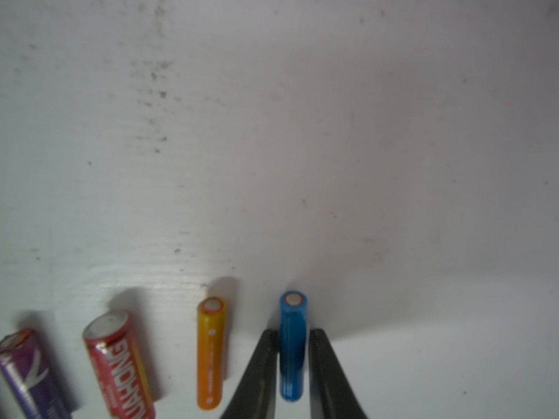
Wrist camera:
> Can you tell me whether the point at (539, 257) or the point at (12, 143) is closer to the camera?
the point at (12, 143)
> From this vantage point, how far off is the point at (381, 176) (m)? Roughly is fine.
roughly 0.08 meters
> Farther one, the point at (457, 296) or the point at (247, 112)?
the point at (457, 296)
> The point at (82, 393) is how far from the camera (m)? Roughly is fine.
roughly 0.10 meters
